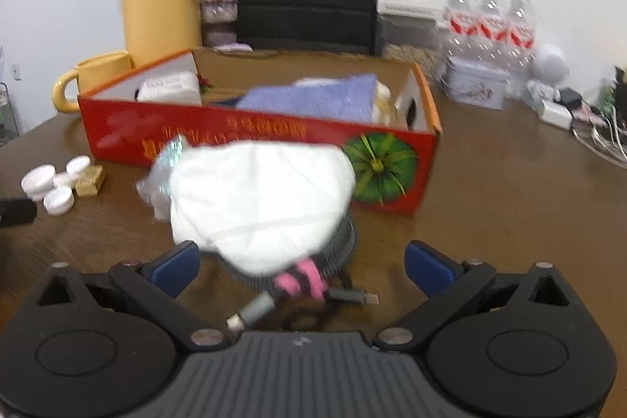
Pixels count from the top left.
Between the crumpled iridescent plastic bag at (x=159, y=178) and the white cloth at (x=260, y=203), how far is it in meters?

0.064 meters

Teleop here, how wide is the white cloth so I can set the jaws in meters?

0.103 meters

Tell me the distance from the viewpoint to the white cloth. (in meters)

0.179 meters

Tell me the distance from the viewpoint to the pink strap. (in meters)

0.159 meters

